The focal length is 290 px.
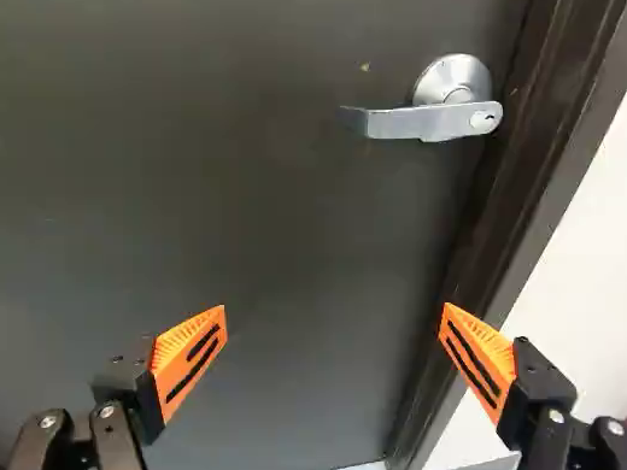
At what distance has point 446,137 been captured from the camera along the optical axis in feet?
0.845

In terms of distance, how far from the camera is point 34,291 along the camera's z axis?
0.373 m

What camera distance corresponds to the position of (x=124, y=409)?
0.106 metres

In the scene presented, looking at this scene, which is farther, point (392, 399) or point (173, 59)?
point (392, 399)

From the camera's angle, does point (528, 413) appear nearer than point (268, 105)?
Yes

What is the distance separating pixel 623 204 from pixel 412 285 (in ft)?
0.969

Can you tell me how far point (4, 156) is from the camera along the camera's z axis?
0.286 m

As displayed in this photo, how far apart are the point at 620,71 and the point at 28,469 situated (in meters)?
0.419

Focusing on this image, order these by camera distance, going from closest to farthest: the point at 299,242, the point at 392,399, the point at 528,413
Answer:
the point at 528,413 → the point at 299,242 → the point at 392,399

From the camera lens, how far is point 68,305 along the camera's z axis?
0.390 meters

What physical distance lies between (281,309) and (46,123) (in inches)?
13.31

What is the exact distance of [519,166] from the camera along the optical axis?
0.989ft

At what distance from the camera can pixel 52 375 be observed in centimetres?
46.6

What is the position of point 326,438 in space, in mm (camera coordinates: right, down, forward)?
(32, 533, 732)

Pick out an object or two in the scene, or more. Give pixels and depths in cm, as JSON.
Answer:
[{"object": "metal handle", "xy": [457, 121], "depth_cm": 24.7}]

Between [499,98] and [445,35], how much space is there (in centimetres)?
9.3

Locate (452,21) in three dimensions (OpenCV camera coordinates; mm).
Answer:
(129, -199, 269)

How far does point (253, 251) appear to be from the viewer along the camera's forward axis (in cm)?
37.9
